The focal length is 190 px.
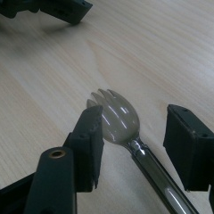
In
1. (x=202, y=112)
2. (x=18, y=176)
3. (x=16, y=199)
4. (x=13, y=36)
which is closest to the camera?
(x=16, y=199)

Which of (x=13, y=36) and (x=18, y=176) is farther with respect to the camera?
(x=13, y=36)

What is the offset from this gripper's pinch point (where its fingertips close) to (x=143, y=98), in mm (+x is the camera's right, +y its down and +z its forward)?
(13, -13, 36)

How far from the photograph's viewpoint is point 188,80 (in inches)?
6.15

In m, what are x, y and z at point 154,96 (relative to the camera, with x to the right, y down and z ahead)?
(0.037, -0.008, 0.149)

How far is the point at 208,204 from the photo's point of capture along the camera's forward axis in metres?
0.111

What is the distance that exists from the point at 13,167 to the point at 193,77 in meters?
0.148

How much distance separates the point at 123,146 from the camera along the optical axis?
0.424ft

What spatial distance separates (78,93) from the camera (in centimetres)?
15.1

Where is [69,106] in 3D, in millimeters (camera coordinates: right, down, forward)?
(-27, 0, 145)

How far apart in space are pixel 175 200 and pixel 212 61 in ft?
0.400

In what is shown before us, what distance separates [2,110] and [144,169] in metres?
0.109

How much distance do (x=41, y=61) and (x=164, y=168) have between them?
12.8 cm

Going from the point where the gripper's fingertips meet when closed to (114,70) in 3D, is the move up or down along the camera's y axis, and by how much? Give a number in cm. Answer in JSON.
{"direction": "up", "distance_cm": 3.6}

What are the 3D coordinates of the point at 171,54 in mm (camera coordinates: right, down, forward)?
(58, -47, 170)

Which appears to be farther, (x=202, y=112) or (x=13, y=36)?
(x=13, y=36)

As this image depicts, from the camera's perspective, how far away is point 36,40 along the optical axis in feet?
0.587

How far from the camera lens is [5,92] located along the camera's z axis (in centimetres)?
15.1

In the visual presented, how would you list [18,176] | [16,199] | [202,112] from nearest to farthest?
[16,199]
[18,176]
[202,112]

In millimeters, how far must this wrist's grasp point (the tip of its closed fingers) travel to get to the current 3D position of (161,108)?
42

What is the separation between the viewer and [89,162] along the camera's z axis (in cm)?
7.3

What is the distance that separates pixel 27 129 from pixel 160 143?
0.092m

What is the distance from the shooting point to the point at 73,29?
0.186m

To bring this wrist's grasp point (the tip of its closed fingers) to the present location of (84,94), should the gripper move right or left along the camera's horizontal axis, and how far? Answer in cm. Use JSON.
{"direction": "left", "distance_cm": 3.2}

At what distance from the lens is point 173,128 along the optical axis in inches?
3.46

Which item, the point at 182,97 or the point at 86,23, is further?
the point at 86,23

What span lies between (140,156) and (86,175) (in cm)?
5.8
